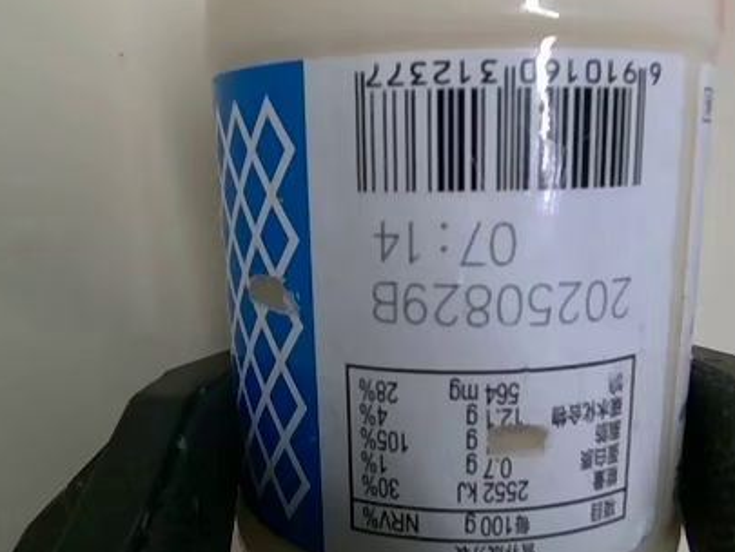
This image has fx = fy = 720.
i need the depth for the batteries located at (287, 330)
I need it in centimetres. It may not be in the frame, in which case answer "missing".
missing
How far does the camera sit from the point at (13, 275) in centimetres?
Approx. 8.6 centimeters.
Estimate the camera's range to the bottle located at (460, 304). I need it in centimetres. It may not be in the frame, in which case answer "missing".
Approx. 6.3 centimeters.
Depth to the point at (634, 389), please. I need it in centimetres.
Approx. 6.9 centimeters.
